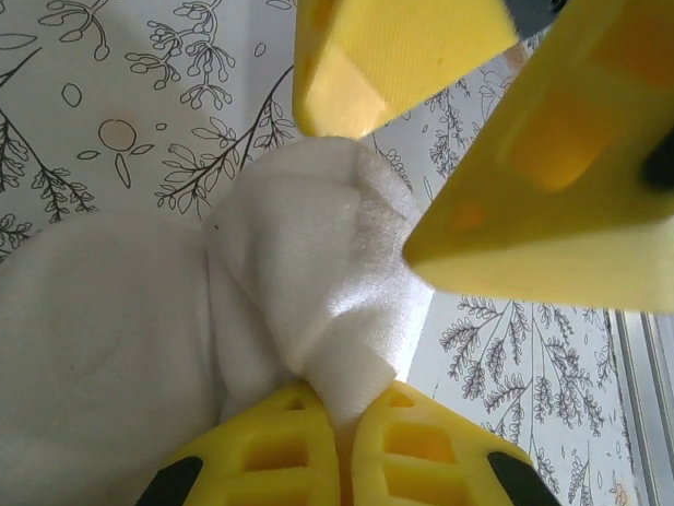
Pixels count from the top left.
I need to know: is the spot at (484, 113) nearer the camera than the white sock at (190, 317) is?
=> No.
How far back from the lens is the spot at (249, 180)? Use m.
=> I'd say 0.081 m.
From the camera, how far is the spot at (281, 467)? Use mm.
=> Around 72 mm.
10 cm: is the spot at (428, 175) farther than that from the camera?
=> Yes.
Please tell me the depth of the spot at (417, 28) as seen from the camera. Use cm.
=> That's 9.7 cm.
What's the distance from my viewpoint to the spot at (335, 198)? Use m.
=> I'd estimate 0.079 m.
